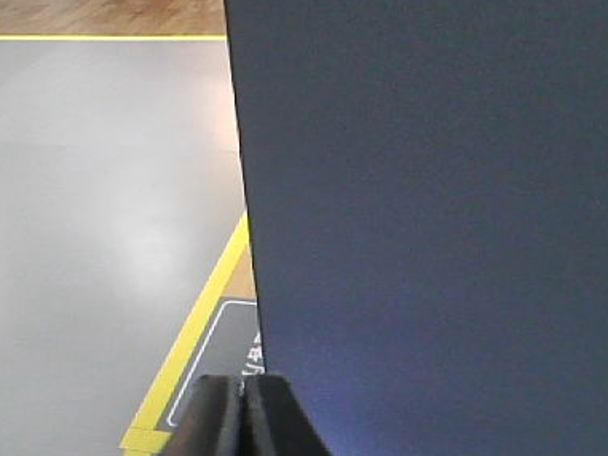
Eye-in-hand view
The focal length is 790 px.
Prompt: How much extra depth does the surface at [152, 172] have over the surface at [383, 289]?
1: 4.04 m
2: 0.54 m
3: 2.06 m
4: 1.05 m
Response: 3

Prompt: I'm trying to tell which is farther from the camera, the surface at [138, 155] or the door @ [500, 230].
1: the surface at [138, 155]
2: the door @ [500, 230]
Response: 1

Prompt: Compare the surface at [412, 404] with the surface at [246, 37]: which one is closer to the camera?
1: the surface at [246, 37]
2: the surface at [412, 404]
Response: 1

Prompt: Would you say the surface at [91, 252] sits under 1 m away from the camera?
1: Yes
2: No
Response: 2

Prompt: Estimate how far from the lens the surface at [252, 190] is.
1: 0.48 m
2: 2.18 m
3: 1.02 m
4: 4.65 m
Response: 1

